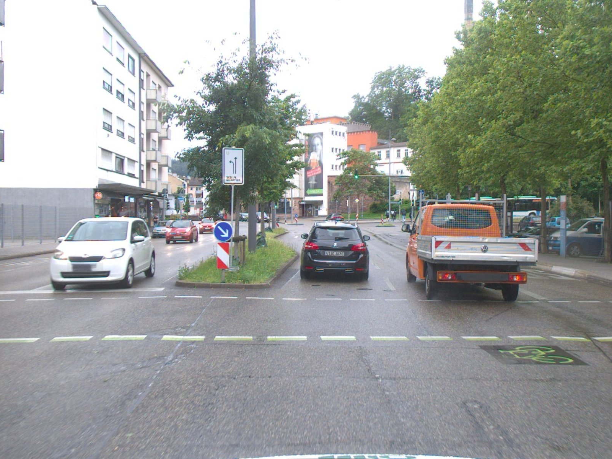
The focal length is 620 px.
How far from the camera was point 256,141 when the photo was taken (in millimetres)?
15228

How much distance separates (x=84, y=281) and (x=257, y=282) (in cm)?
373

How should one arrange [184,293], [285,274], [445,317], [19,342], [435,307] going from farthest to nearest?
1. [285,274]
2. [184,293]
3. [435,307]
4. [445,317]
5. [19,342]

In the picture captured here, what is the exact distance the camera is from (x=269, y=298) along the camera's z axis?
473 inches

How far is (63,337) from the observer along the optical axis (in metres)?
8.22

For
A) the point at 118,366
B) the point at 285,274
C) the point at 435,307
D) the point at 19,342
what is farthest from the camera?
the point at 285,274

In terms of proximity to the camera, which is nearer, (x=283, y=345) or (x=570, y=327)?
(x=283, y=345)

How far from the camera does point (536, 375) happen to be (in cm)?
643

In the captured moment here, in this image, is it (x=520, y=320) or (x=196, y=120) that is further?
(x=196, y=120)

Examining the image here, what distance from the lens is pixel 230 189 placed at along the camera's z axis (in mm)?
17046

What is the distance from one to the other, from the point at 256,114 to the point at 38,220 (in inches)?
958

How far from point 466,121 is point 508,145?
258 cm

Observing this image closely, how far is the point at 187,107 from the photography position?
15533 mm

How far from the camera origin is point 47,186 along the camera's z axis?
45794 mm

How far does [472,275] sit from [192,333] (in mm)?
5384

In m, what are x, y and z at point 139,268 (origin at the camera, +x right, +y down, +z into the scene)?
(-3.82, 0.86, 14.34)

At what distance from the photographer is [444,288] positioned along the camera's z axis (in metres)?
11.8

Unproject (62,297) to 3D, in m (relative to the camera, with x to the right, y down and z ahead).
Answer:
(-4.80, 1.27, 12.44)

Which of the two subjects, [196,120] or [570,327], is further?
[196,120]

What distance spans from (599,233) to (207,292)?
23.9m

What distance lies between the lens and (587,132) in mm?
20605

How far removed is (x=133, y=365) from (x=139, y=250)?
793cm

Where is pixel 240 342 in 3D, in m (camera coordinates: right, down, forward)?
(-0.82, 1.36, 7.85)
